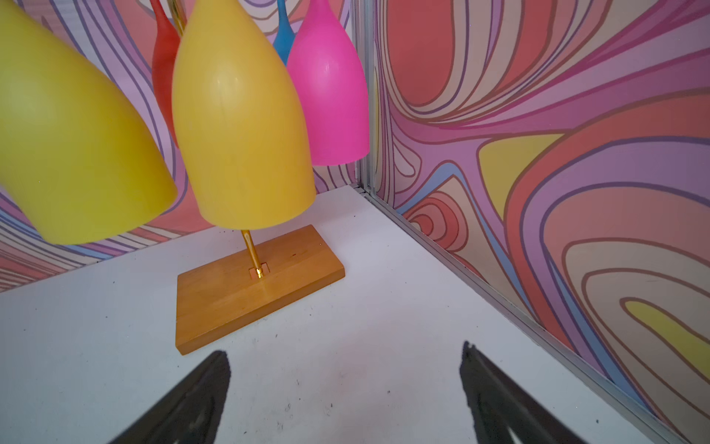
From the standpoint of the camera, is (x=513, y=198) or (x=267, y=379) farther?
(x=513, y=198)

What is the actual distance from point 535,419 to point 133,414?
1.090ft

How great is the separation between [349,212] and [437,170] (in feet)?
0.574

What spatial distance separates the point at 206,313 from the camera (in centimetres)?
30.4

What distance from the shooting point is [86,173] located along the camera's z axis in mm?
141

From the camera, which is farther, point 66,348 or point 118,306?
point 118,306

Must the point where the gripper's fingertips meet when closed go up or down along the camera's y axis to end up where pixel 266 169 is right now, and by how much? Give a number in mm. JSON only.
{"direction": "up", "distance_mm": 78}

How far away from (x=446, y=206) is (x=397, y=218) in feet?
0.416

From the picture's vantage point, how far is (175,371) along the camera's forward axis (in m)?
0.271

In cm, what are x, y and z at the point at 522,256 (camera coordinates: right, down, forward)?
(23.2, 4.1, 31.5)

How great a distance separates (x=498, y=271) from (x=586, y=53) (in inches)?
9.81

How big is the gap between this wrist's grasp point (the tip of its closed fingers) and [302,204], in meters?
0.097

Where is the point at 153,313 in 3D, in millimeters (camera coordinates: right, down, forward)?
(-253, 117, 336)

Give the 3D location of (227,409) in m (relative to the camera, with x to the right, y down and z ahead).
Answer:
(-0.107, 0.168, 0.237)

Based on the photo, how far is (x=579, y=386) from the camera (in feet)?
0.744

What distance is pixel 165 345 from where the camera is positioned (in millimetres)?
297

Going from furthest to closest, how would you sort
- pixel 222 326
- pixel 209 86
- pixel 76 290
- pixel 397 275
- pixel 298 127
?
pixel 76 290
pixel 397 275
pixel 222 326
pixel 298 127
pixel 209 86

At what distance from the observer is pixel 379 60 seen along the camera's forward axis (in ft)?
1.550

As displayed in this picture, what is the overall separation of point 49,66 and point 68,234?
0.087m

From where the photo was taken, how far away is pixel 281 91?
13.9 centimetres

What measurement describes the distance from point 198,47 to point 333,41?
109 mm

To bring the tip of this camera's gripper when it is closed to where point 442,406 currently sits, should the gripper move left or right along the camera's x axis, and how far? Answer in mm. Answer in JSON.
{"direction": "right", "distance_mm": 93}

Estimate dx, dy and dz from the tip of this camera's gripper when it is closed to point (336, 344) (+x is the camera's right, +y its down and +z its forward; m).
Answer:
(-0.003, 0.079, 0.185)

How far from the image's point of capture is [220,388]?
9.0 centimetres

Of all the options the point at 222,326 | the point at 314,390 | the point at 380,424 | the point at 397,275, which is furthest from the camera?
the point at 397,275

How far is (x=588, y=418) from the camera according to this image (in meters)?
0.208

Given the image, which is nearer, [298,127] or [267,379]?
[298,127]
